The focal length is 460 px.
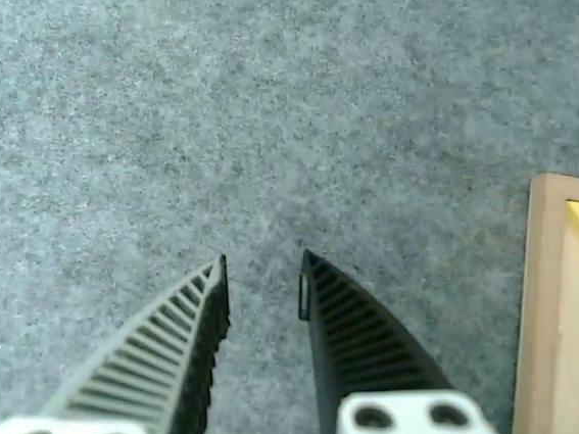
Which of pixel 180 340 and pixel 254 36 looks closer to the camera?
pixel 180 340

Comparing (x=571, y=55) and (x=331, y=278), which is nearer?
(x=331, y=278)

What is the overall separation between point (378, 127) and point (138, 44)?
10.6 centimetres

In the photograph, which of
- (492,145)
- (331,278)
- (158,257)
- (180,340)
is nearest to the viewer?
(180,340)

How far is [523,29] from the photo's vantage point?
21.0cm

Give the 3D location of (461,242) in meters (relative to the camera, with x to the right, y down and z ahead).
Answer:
(0.071, 0.011, 0.194)

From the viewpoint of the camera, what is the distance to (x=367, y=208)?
19.1 centimetres

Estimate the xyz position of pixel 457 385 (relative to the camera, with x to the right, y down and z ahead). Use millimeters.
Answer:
(67, 67, 186)

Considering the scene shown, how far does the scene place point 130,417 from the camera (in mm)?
76

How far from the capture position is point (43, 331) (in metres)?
0.172

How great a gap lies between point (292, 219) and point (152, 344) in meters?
0.102

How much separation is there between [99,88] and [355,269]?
12.7 centimetres

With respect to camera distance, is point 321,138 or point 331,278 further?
point 321,138

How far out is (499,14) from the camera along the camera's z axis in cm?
21.0

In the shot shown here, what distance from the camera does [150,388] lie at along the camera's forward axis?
0.083 meters

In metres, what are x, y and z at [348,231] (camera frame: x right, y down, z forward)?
(0.024, 0.006, 0.189)

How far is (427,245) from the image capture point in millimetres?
192

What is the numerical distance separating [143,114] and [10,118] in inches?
2.04

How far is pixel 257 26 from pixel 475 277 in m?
0.139

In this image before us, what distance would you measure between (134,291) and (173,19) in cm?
11.3

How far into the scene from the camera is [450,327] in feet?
0.618

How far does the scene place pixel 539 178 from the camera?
7.79 inches

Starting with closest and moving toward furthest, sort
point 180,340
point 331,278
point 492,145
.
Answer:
1. point 180,340
2. point 331,278
3. point 492,145
